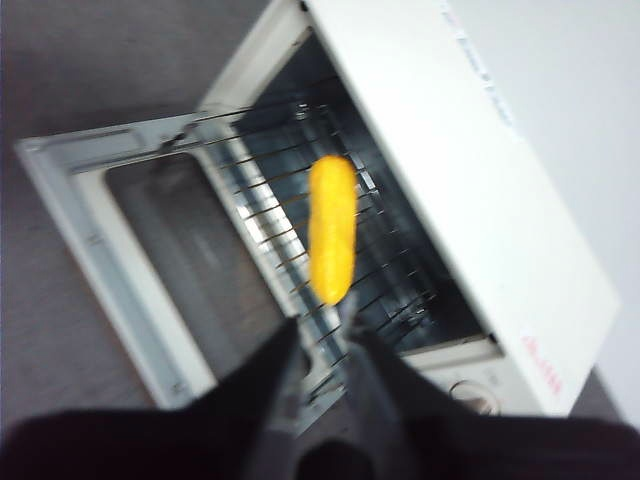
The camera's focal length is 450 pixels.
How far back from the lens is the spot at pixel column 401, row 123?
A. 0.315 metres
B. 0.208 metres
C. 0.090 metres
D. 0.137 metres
A. 0.315 metres
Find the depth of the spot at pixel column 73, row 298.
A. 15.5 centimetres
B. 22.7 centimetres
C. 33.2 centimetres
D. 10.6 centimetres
C. 33.2 centimetres
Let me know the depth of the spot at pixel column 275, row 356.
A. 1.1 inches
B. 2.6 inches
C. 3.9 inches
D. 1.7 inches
C. 3.9 inches
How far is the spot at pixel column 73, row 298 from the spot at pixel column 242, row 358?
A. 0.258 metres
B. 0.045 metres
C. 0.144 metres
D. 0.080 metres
C. 0.144 metres
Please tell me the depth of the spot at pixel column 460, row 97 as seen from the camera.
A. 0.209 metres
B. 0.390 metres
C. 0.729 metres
B. 0.390 metres
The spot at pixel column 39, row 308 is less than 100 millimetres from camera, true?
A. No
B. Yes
A. No
